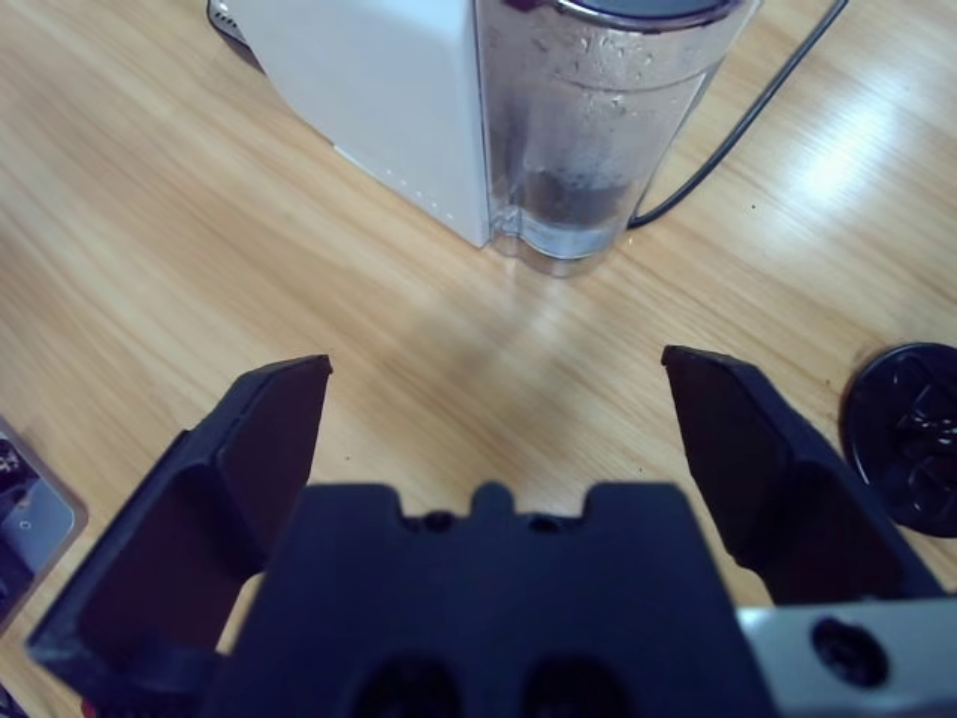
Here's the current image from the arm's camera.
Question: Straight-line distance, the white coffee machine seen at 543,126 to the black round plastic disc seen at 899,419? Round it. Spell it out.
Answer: twenty-five centimetres

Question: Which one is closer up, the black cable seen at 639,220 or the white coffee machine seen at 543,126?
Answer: the white coffee machine

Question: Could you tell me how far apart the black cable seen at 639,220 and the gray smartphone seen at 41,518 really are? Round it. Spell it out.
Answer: forty centimetres

